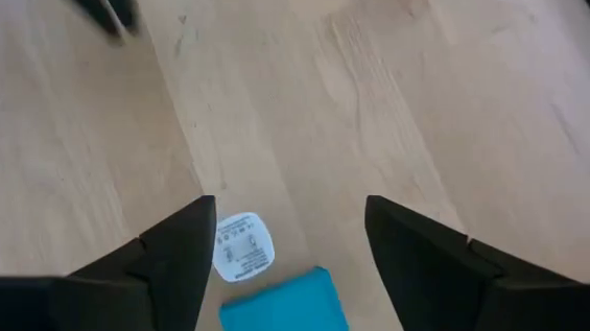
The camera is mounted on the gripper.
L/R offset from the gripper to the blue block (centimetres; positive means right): 0.8
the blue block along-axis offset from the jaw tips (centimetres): 3.8
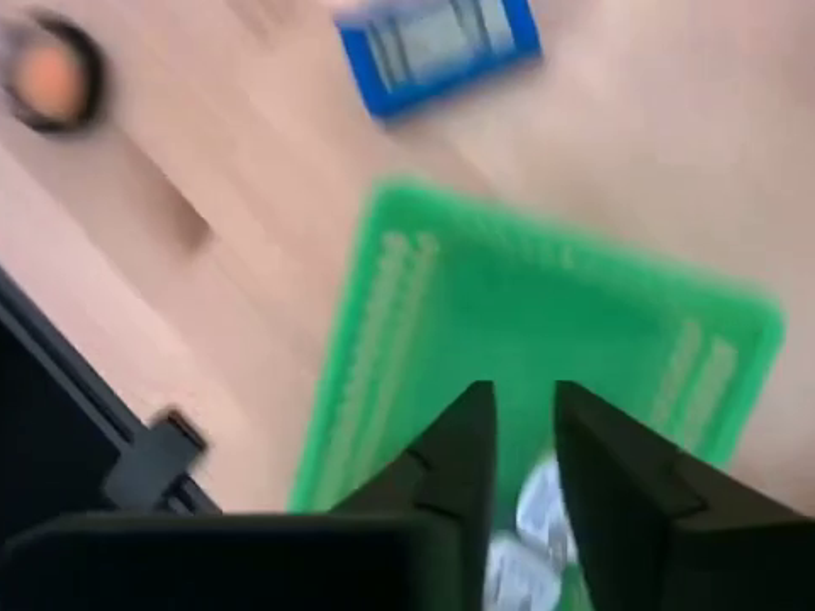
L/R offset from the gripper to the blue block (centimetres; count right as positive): -2.5
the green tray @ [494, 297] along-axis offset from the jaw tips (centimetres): 9.9
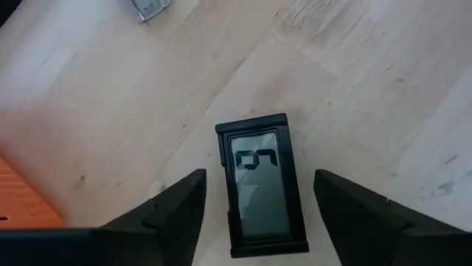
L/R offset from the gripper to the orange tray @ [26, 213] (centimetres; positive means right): -11.7
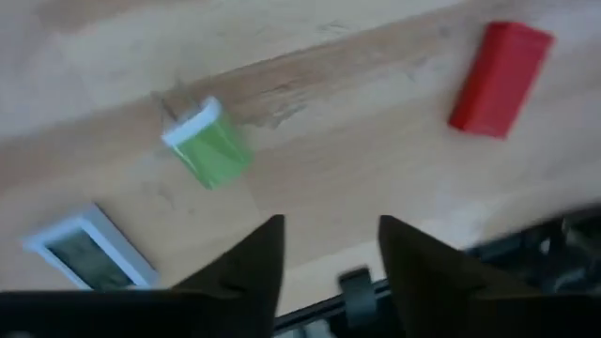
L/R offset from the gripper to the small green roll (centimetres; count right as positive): -5.6
